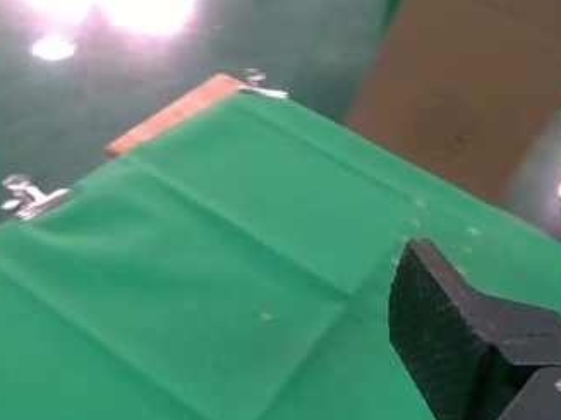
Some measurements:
> Next: the spot at pixel 0,379 or the spot at pixel 388,395, which is closer to the camera?
The spot at pixel 0,379
> Next: the spot at pixel 268,326 or the spot at pixel 91,355, which is closer to the camera?
The spot at pixel 91,355
> Next: the spot at pixel 476,163 or the spot at pixel 278,288, which is closer to the camera?
The spot at pixel 278,288
> Distance from camera to the spot at pixel 78,276: does it exceed 51 centimeters?
Yep
> how far the spot at pixel 278,288 from the spot at pixel 388,395
Round it.
16 centimeters
